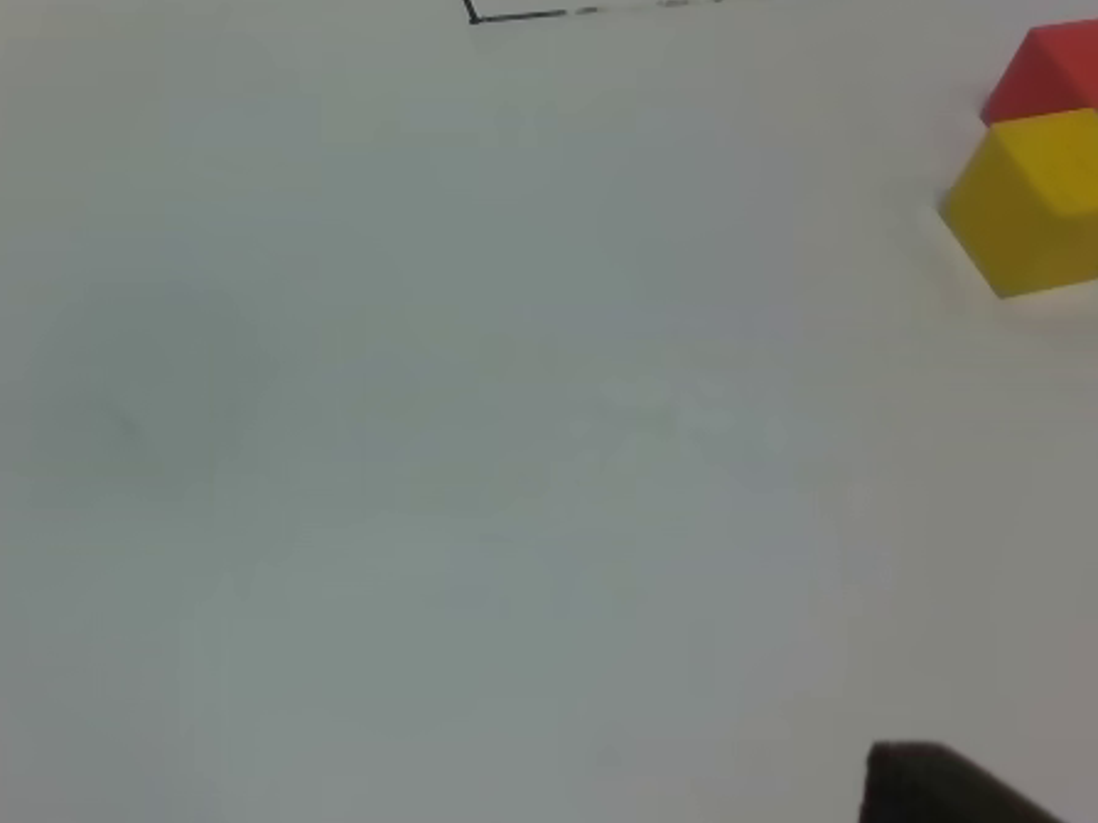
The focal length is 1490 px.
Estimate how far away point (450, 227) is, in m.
0.46
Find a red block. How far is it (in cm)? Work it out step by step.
Pixel: (1055, 72)
Edges: (1039, 27), (1050, 112)
Apparent size = √((1050 − 1039)² + (112 − 27)²) = 86 px
Actual size ≈ 2.8 cm
Depth = focal length × actual size ÷ apparent size = 1490 × 2.8 ÷ 86 = 48.5 cm
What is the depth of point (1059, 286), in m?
0.47
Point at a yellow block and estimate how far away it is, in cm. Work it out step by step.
Pixel: (1027, 202)
Edges: (1025, 119), (1025, 291)
Apparent size = 291 − 119 = 172 px
Actual size ≈ 5.1 cm
Depth = focal length × actual size ÷ apparent size = 1490 × 5.1 ÷ 172 = 44.2 cm
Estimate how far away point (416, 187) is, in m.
0.47
